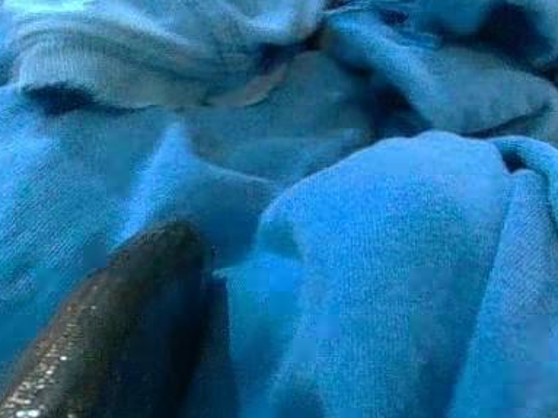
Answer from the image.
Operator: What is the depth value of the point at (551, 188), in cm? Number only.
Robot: 8.7
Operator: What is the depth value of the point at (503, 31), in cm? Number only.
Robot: 14.4
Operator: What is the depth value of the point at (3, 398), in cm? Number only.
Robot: 6.2
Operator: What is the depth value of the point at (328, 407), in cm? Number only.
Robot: 7.2
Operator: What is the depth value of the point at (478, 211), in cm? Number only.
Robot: 8.1
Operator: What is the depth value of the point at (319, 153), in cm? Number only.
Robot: 12.9
